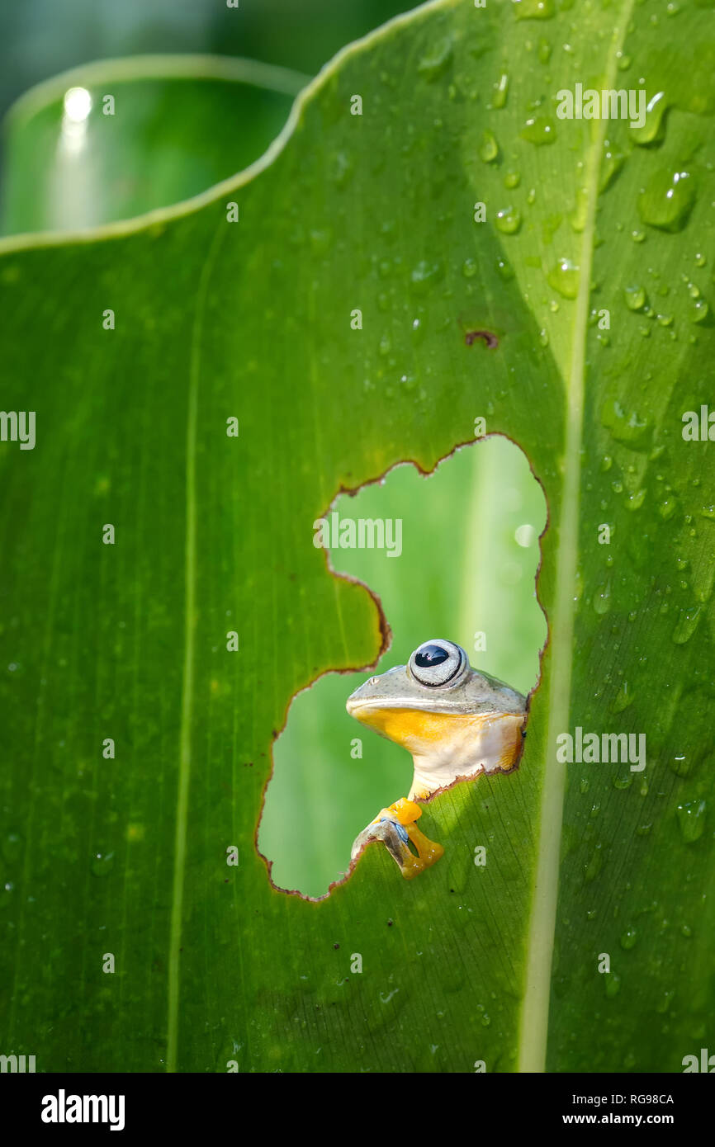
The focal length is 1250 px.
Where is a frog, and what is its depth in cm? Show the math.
Position in the image: (435, 738)
Opposite edges: (400, 872), (465, 652)
Size in pixels = sqrt((465 - 400)^2 + (872 - 652)^2) = 229 px
Real size: about 3.1 cm
Depth = focal length * real size / size in pixels = 1250 * 3.1 / 229 = 16.9 cm
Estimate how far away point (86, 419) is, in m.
0.143
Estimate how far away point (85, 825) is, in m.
0.144
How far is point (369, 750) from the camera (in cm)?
18.3
